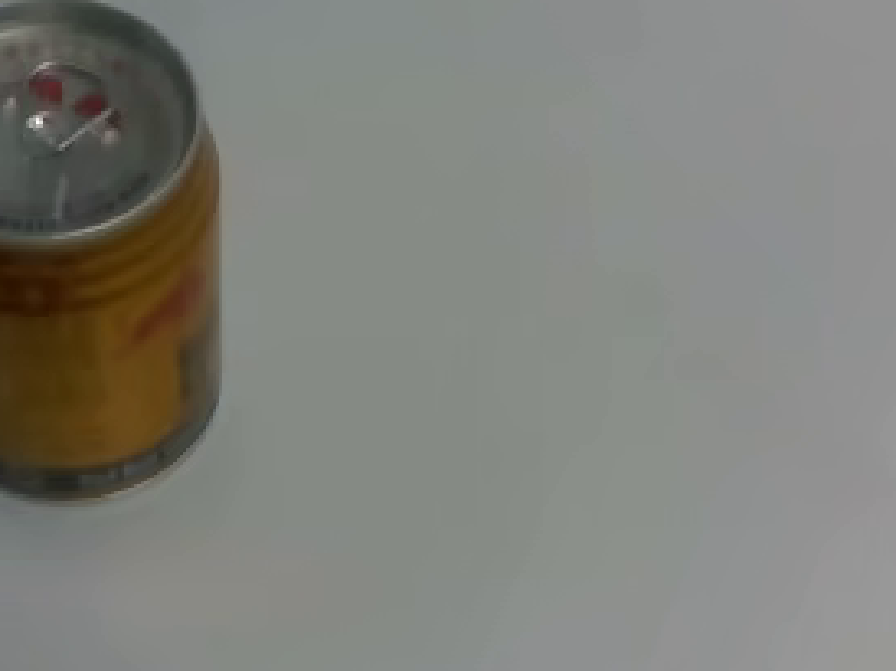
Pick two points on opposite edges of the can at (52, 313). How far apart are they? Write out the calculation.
True span ≈ 10.3 cm
Endpoints: (52, 1), (52, 499)
Span in pixels = 499 - 1 = 498 px
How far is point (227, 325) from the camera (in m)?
0.444
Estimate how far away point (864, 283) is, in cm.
45.2
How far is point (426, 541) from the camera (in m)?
0.410
